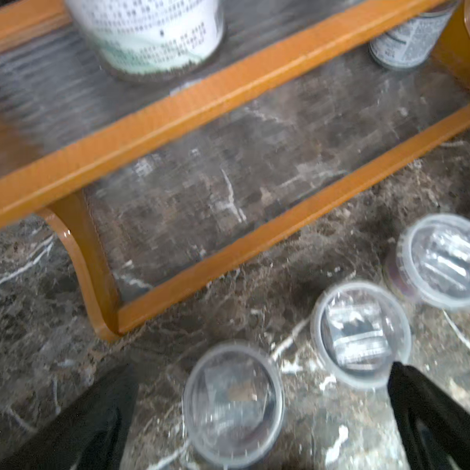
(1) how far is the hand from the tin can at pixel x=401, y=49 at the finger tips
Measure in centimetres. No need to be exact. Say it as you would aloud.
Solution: thirty-five centimetres
